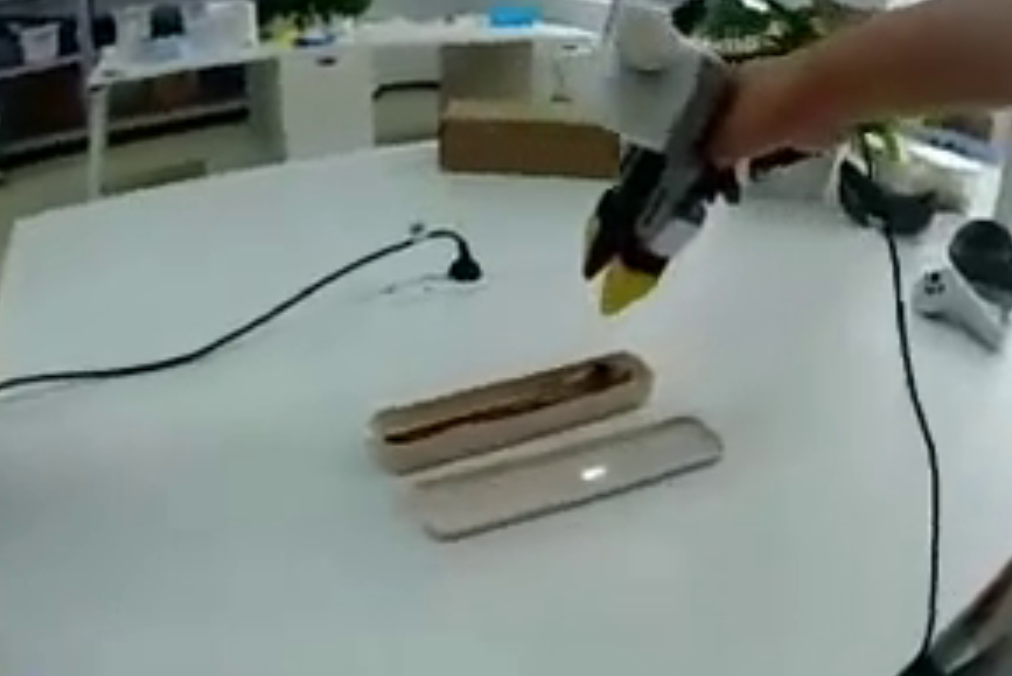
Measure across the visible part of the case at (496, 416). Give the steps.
Physical span ≈ 23.1 cm
Opposite edges: (377, 447), (652, 378)
Span in the image = √((652 − 377)² + (447 − 378)²) = 284 px
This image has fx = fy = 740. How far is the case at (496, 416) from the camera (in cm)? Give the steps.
Depth = focal length × physical span ÷ span in the image = 740 × 23.1 ÷ 284 = 60.2 cm
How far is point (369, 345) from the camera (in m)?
0.69
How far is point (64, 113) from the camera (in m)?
3.85
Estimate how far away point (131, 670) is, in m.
0.37
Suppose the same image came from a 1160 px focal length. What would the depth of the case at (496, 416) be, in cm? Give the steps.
Depth = focal length × physical span ÷ span in the image = 1160 × 23.1 ÷ 284 = 94.4 cm
